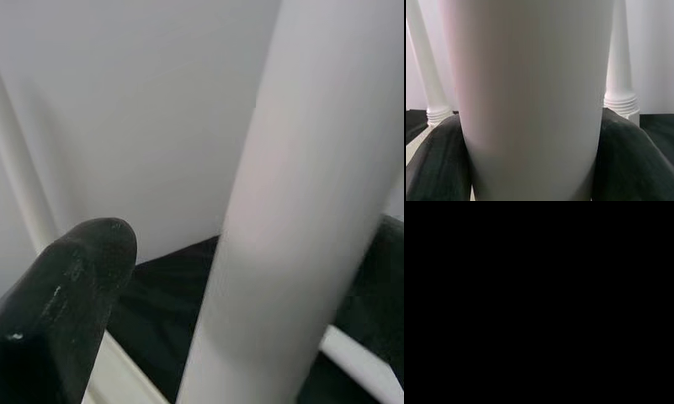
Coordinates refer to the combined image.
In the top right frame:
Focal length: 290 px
[INFO] depth at the upright white leg seen at x=528, y=69: 57 millimetres
[INFO] lens-to-spot at pixel x=618, y=172 distance: 67 millimetres
[INFO] the spot at pixel x=626, y=173 distance from lens: 65 millimetres
[INFO] the spot at pixel x=445, y=160 z distance from camera: 64 millimetres
[INFO] spatial distance the upright white leg seen at x=528, y=69 to the spot at pixel x=445, y=160: 28 millimetres
[INFO] the spot at pixel x=512, y=45 z distance from camera: 56 millimetres
